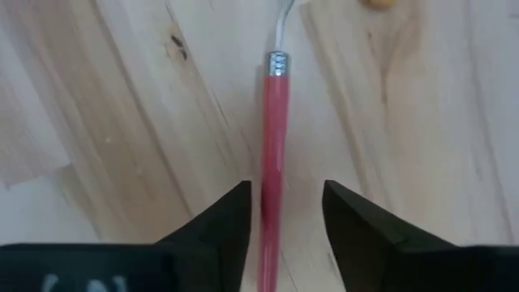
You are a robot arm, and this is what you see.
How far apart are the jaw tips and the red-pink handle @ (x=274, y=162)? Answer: Looks like 1.4 cm.
